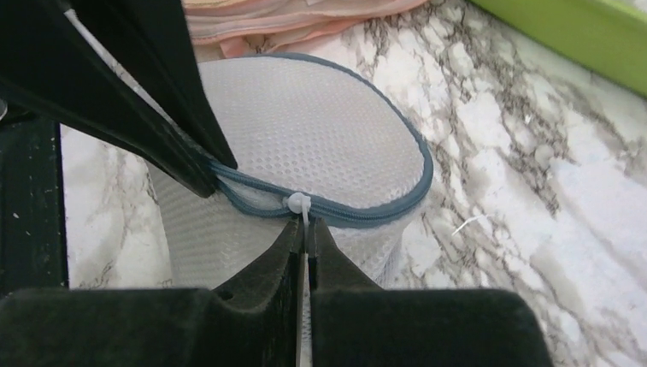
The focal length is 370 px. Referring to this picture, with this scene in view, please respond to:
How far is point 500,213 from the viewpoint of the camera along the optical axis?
0.30 metres

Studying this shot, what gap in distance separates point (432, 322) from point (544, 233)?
1.027ft

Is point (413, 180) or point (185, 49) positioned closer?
point (185, 49)

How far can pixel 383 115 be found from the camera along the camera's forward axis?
0.694 feet

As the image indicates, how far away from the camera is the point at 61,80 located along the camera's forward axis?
0.08m

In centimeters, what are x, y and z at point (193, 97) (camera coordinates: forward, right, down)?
(11.3, -4.0, -2.6)

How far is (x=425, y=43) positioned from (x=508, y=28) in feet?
0.30

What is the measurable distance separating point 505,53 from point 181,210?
0.34m

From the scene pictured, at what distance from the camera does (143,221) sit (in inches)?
11.39

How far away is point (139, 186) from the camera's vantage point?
0.30 metres

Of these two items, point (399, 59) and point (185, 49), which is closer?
point (185, 49)

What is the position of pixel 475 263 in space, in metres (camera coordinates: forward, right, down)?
(0.286, 0.117, 0.061)

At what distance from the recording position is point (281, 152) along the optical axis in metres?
0.17

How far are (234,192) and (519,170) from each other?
0.862 feet

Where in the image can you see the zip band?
(425, 176)

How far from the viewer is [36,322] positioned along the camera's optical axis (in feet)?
0.11

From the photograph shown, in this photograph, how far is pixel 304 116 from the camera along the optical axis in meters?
0.19

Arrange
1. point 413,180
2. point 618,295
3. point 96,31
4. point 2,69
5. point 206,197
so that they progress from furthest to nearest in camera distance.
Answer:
point 618,295 → point 413,180 → point 206,197 → point 96,31 → point 2,69
